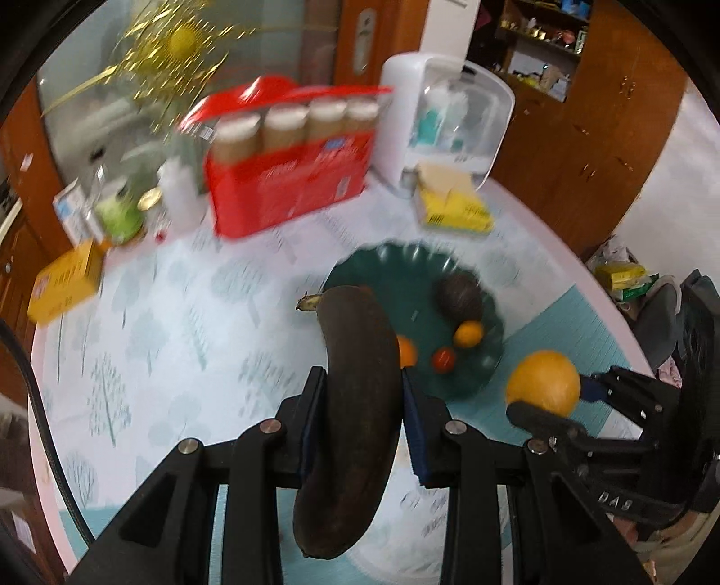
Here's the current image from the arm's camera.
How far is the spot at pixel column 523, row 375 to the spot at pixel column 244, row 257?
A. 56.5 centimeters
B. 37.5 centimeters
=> B
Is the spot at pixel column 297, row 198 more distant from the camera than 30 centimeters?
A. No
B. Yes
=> B
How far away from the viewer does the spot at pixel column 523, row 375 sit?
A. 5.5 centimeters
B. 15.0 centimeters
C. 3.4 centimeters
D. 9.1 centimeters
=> B
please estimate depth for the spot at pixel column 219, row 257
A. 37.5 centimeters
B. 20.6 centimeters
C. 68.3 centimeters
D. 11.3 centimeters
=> A
